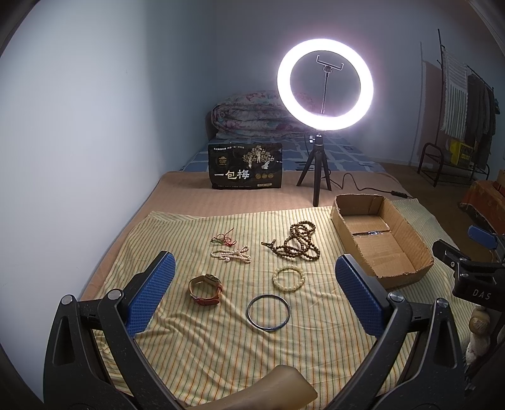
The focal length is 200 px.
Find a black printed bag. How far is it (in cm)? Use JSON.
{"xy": [245, 170], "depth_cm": 60.8}
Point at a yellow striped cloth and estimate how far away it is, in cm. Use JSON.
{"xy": [205, 347], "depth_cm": 22.2}
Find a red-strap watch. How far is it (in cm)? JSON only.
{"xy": [206, 289], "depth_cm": 31.7}
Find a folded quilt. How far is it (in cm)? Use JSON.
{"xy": [249, 117], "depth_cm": 119.2}
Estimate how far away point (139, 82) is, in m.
0.470
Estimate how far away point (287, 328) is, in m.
0.249
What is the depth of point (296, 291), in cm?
30.7
